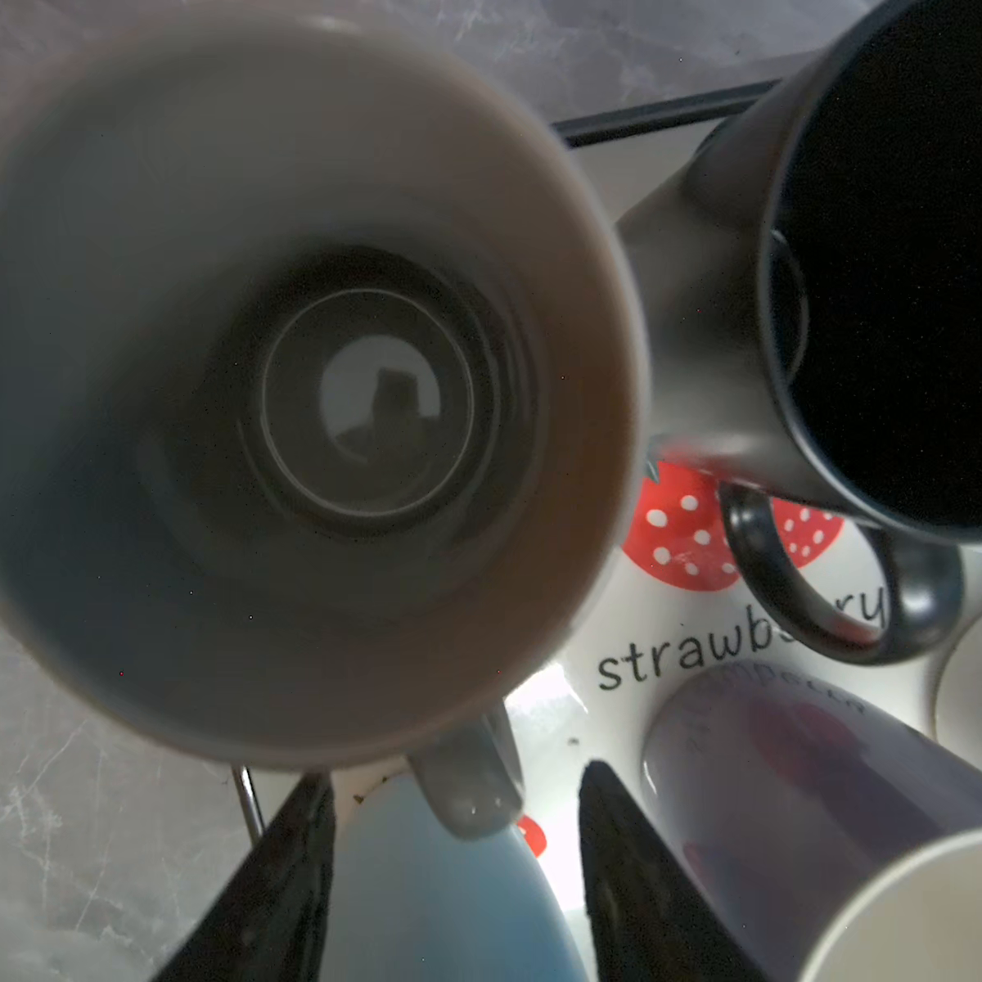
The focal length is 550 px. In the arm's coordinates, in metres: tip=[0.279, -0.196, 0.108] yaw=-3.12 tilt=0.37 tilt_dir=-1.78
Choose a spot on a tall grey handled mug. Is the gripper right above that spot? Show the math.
Tall grey handled mug: at (929, 250)
Going straight down, the gripper lands at: (454, 799)
Offset right in the image ≈ 0.115 m
Offset up in the image ≈ 0.098 m
Image right, in the arm's axes = (cos(yaw), sin(yaw)) = (cos(-3.12), sin(-3.12)) = (-1.000, -0.022)
Image up, in the arm's axes = (-sin(yaw), cos(yaw)) = (0.022, -1.000)
Move = offset right × image right + offset up × image up = 0.115 × (-1.000, -0.022) + 0.098 × (0.022, -1.000) = (-0.113, -0.101) m
Goal = tip + move = (0.279, -0.196) + (-0.113, -0.101) = (0.166, -0.297) m
Length of the move = √((-0.113)² + (-0.101)²) = 0.152 m
Lined up (within 0.02 m)? 0.152 ≥ 0.02, so no
